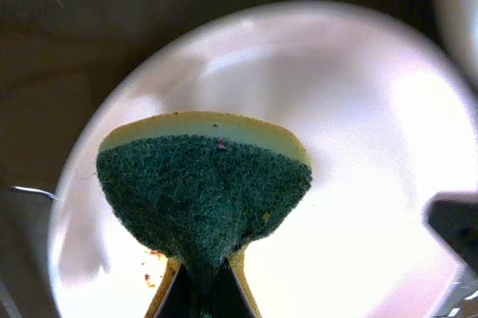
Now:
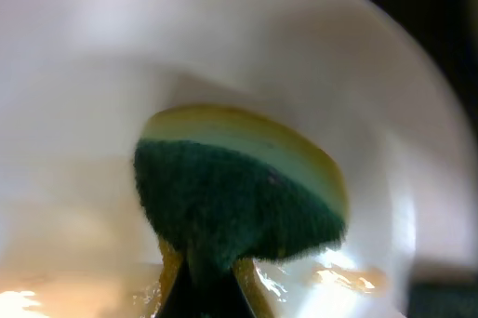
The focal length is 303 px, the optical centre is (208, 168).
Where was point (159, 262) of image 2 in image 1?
hidden
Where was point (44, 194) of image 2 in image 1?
hidden
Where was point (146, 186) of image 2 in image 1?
moved
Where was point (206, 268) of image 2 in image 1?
on the gripper
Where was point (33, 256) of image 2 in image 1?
hidden
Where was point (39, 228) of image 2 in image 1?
hidden
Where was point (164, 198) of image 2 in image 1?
moved
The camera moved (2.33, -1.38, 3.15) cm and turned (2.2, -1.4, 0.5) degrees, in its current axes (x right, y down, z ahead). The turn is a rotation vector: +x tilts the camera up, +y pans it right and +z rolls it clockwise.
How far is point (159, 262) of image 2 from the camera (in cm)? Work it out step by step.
Match in image 1: hidden, so can't triangulate
Depth by eye ≈ 10.7 cm
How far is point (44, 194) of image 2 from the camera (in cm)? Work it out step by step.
Match in image 1: hidden, so can't triangulate
Depth by eye ≈ 9.9 cm
